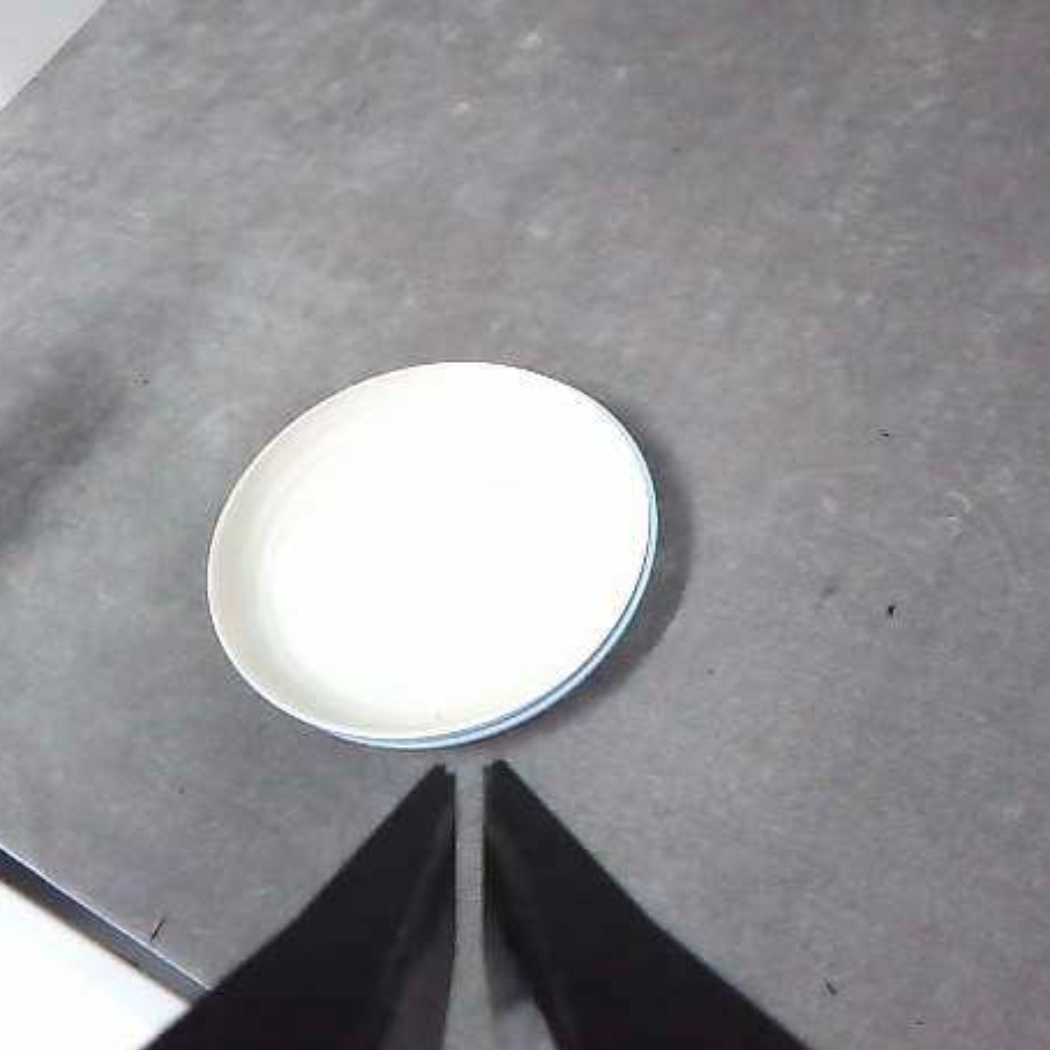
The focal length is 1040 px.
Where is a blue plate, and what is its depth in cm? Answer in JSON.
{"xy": [624, 624], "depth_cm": 43.5}
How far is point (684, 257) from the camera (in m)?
0.549
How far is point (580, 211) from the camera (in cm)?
58.9
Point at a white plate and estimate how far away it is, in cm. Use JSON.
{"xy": [435, 548], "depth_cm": 49.0}
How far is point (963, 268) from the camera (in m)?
0.495
